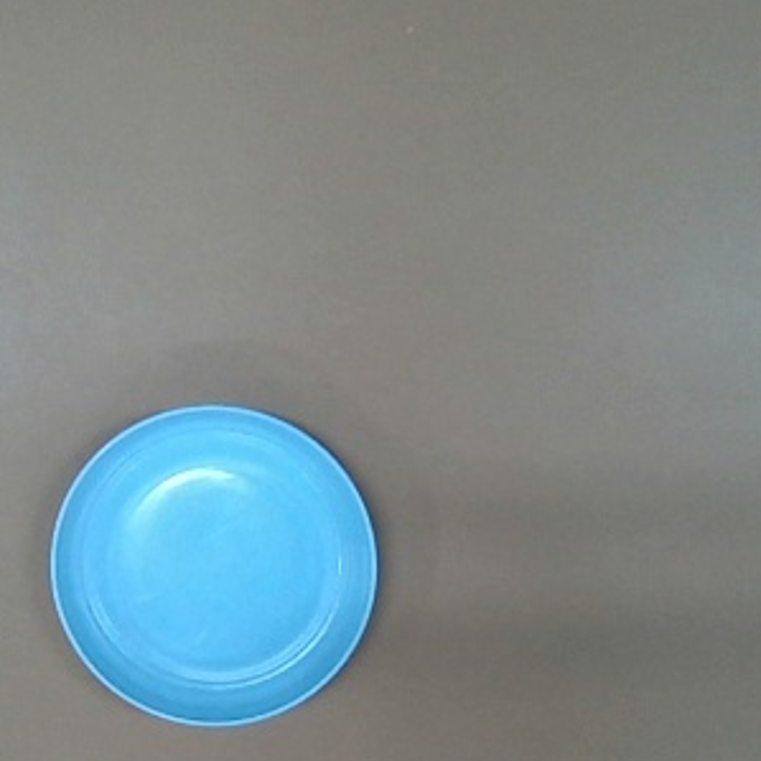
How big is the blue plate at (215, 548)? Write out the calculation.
Real span ≈ 19.9 cm
Edges: (52, 566), (375, 566)
Span in the image = 375 − 52 = 323 px
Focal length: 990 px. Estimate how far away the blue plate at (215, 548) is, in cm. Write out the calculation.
Distance from the camera = focal length × real span ÷ span in the image = 990 × 19.9 ÷ 323 = 61.0 cm
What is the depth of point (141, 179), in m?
0.601
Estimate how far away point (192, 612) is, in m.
0.629
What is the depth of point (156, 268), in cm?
60.8
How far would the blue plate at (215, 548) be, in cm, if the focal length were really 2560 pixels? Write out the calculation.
Distance from the camera = focal length × real span ÷ span in the image = 2560 × 19.9 ÷ 323 = 157.7 cm
